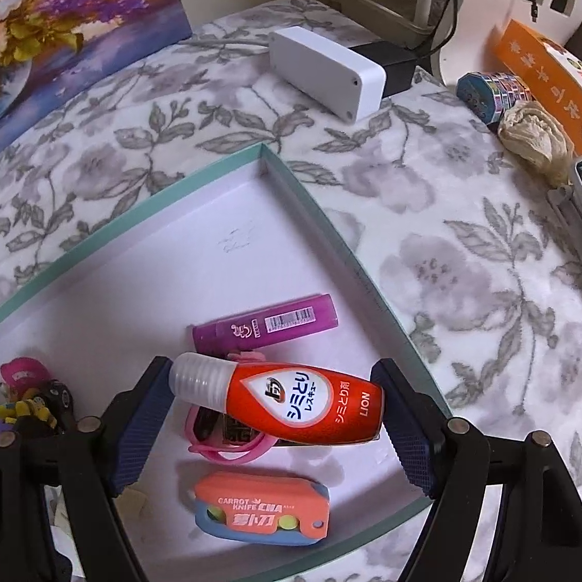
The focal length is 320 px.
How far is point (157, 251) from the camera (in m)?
0.205
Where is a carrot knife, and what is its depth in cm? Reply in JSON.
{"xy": [264, 513], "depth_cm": 12.5}
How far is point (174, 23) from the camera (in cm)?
28.7
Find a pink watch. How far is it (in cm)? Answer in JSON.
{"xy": [223, 433], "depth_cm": 14.6}
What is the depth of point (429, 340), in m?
0.168
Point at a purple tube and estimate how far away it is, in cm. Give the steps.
Pixel: (264, 325)
Edges: (193, 344), (334, 309)
Span in the image = sqrt((334 - 193)**2 + (344 - 309)**2) = 145 px
Actual span ~ 8.1 cm
Depth = focal length * actual span / span in the image = 320 * 8.1 / 145 = 17.9 cm
